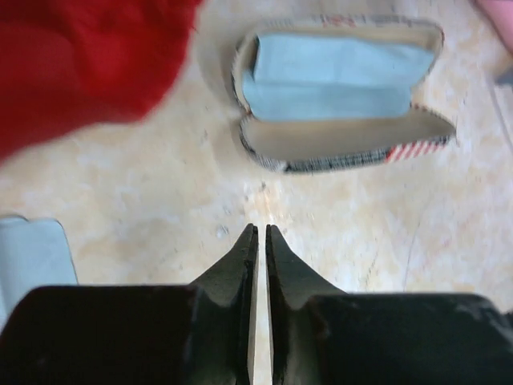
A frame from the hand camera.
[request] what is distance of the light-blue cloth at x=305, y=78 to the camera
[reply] About 21.4 centimeters.
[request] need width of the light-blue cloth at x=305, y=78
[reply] It measures about 5.4 centimeters.
